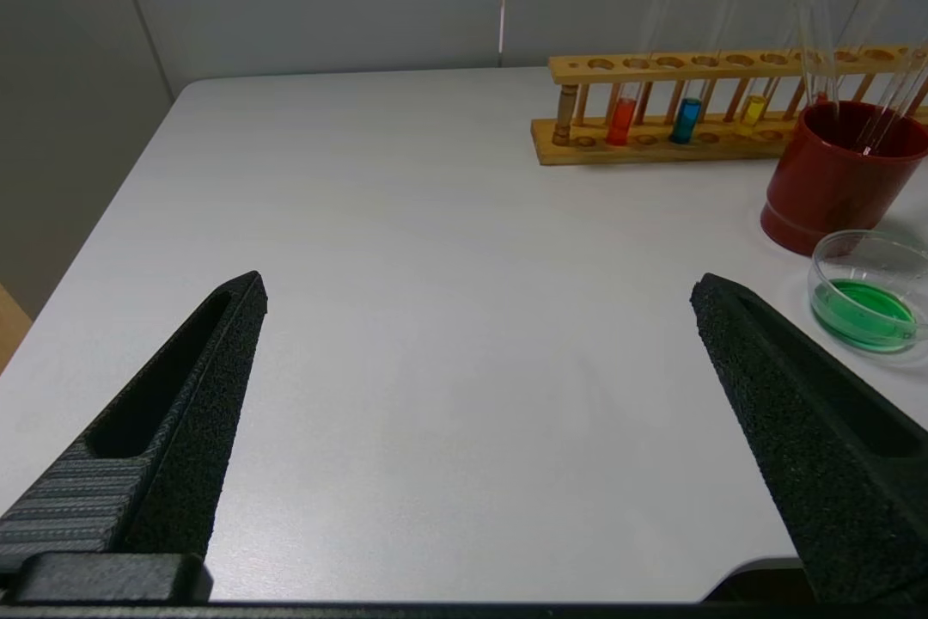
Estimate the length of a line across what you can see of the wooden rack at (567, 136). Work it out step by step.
Physical size ≈ 10.0 cm
Edges: (666, 54), (669, 160)
Size in the image = √((669 − 666)² + (160 − 54)²) = 106 px
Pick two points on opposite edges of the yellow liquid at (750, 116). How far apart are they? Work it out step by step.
Physical size ≈ 4.2 cm
Edges: (743, 134), (759, 95)
Size in the image = √((759 − 743)² + (134 − 95)²) = 42 px
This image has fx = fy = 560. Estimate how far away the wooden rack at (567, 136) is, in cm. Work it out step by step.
Depth = focal length × physical size / size in the image = 560 × 10.0 / 106 = 52.8 cm
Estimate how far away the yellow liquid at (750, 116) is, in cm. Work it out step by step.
Depth = focal length × physical size / size in the image = 560 × 4.2 / 42 = 56.0 cm
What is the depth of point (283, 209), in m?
0.500
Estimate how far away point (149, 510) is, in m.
0.075
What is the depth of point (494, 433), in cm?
31.9
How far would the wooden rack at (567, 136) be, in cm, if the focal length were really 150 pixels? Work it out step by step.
Depth = focal length × physical size / size in the image = 150 × 10.0 / 106 = 14.2 cm
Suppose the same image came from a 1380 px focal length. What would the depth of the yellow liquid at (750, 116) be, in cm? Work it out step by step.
Depth = focal length × physical size / size in the image = 1380 × 4.2 / 42 = 138.0 cm
